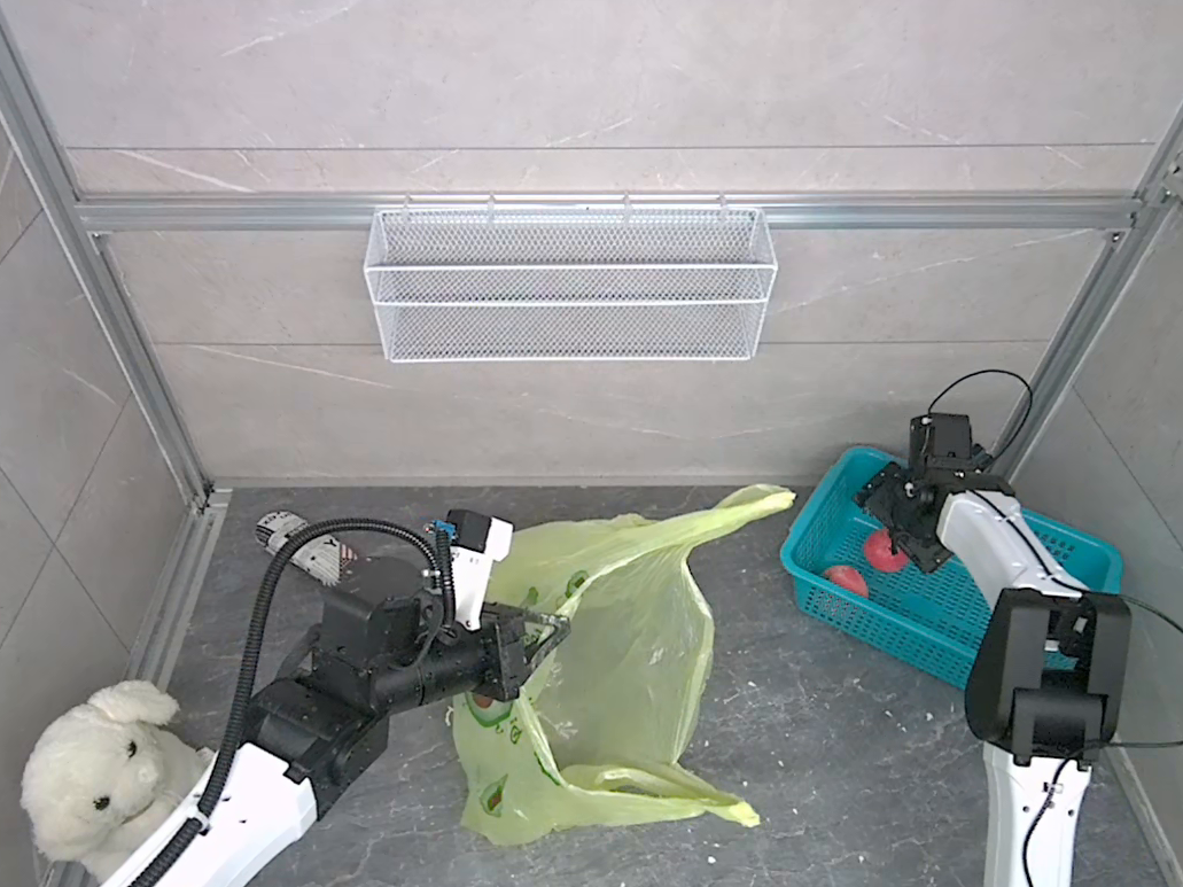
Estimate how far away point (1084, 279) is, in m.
1.013
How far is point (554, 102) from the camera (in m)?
0.854
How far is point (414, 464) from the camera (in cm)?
125.1
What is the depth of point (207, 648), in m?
1.066
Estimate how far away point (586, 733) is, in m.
0.924
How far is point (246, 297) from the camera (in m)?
1.031
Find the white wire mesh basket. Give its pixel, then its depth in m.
(444, 293), 0.901 m
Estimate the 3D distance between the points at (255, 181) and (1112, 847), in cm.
117.5
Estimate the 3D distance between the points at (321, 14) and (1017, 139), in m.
0.723
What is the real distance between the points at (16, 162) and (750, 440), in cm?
94.3
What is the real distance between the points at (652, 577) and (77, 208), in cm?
74.5
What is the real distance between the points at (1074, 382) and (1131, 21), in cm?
42.9
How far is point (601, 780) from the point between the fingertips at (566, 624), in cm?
14.0
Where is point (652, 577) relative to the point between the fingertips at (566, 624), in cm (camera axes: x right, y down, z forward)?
9.0, -3.7, 12.7
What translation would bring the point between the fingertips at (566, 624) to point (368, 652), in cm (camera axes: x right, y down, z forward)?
-13.5, 0.5, -16.1
